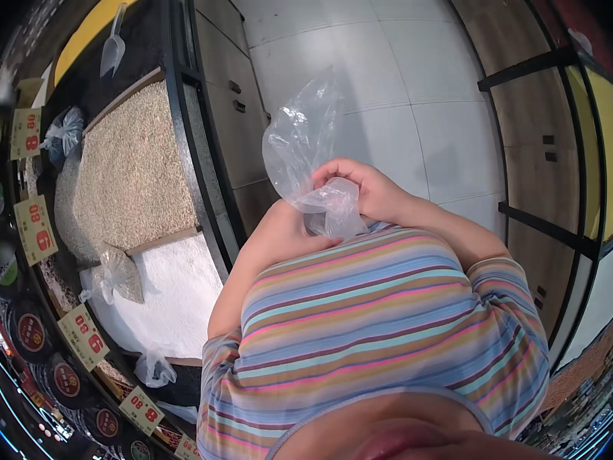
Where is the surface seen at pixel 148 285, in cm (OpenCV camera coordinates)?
(-44.7, 15.2, 54.3)

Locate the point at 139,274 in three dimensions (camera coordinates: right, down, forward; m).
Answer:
(-0.472, 0.122, 0.534)

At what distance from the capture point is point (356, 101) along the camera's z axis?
112.6cm

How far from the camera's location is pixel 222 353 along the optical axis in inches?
9.90

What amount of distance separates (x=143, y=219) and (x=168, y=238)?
0.284 ft

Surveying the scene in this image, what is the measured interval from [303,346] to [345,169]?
0.681 ft

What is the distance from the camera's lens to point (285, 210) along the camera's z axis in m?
0.302

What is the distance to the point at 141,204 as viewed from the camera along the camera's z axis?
1.549 feet

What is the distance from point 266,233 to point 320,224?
0.073 metres

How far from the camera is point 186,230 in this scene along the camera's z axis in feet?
1.647

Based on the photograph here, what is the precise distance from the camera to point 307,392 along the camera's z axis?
15.2 cm

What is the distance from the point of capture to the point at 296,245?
30.1 centimetres

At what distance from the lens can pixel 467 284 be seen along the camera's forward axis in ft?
0.659

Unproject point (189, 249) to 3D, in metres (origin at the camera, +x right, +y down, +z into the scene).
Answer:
(-0.288, 0.046, 0.531)

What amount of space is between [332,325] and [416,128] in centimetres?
126.1

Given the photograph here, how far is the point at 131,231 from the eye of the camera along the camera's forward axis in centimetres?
49.3
